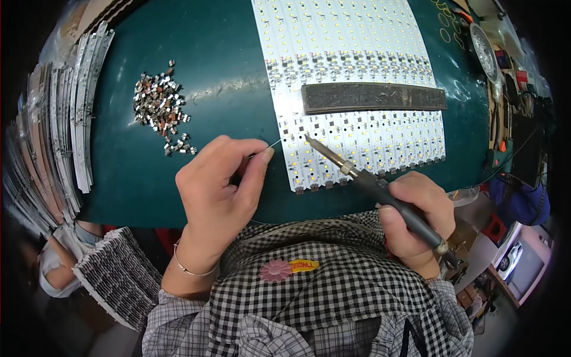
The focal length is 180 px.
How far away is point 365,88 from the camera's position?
0.167 metres

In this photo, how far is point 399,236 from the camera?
12.6 cm

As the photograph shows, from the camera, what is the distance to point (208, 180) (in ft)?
0.426

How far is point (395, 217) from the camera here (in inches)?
4.92

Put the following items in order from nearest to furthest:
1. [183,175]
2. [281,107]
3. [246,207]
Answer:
1. [183,175]
2. [246,207]
3. [281,107]

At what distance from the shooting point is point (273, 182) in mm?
224

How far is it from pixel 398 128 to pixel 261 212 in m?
0.209

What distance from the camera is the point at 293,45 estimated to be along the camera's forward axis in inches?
6.70

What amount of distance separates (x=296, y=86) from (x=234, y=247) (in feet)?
0.980

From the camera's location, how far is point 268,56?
17.5cm

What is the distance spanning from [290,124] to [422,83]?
0.651 feet

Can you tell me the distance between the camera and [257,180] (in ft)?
0.552

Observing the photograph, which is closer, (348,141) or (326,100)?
(326,100)

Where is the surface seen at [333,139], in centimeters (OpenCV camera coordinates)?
(5.6, -3.9, 19.6)

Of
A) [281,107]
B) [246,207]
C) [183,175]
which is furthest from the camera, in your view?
[281,107]

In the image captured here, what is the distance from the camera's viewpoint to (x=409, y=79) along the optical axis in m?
0.174

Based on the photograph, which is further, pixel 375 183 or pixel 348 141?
pixel 348 141

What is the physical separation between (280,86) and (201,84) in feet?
0.313

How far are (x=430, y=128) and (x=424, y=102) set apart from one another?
44 mm

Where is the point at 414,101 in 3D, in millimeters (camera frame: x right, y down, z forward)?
(160, -89, 167)

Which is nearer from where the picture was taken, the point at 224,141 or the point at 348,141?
the point at 224,141

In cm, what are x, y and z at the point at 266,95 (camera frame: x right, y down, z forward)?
(-1.9, -8.8, 19.0)

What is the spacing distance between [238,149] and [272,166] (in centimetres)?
7.7
